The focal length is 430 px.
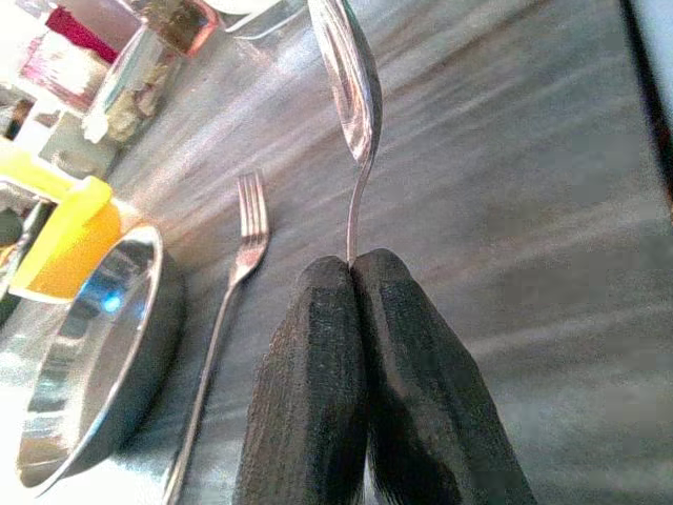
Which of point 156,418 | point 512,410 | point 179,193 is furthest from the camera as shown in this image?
point 179,193

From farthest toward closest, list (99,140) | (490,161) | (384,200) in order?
(99,140)
(384,200)
(490,161)

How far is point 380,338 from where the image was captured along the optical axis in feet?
0.223

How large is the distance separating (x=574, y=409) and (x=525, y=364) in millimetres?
14

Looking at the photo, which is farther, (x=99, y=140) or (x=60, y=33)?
(x=60, y=33)

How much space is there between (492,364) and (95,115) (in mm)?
619

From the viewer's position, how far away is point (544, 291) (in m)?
0.105

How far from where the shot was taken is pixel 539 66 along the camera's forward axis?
14.0 centimetres

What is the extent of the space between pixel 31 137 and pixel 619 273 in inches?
31.44

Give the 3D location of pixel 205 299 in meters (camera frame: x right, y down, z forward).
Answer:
(-0.072, 0.029, 0.231)

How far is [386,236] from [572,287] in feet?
0.223

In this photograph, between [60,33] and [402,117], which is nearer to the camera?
[402,117]

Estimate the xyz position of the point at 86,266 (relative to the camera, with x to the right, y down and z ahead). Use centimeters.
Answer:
(-20.6, 1.7, 34.7)

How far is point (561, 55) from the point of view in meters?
0.136

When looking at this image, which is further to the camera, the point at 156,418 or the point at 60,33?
the point at 60,33

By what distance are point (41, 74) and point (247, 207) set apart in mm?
565

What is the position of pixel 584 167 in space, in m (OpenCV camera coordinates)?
(0.067, -0.021, 0.113)

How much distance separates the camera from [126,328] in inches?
11.36

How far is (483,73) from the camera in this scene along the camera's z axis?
159 mm

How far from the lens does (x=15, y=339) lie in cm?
57.6

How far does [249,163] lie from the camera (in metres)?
0.277

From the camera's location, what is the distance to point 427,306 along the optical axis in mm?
76

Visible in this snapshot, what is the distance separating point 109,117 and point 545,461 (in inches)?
23.21
